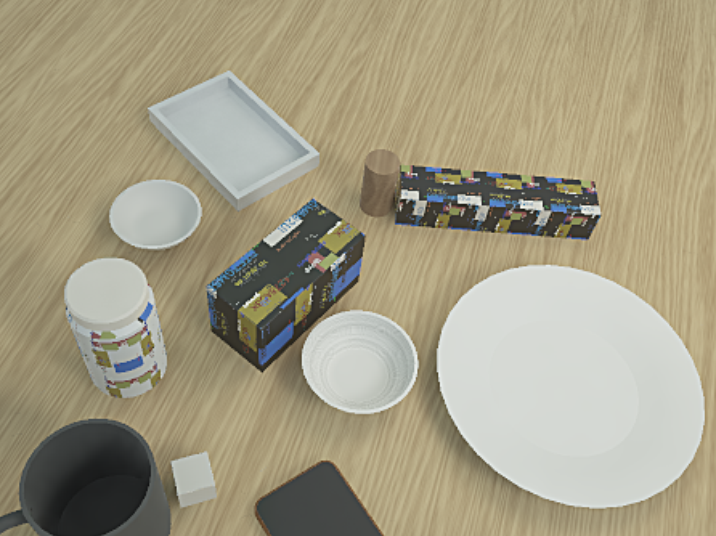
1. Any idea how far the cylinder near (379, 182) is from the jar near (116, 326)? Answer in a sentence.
That's roughly 30.0cm.
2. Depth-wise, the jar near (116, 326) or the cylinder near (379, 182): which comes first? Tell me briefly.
The jar, it seems.
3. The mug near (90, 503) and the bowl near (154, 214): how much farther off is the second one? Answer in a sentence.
My estimate is 17.0cm.
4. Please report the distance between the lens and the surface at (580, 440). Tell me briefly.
About 66.6cm.
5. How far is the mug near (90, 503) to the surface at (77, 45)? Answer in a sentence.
I'd say 55.1cm.
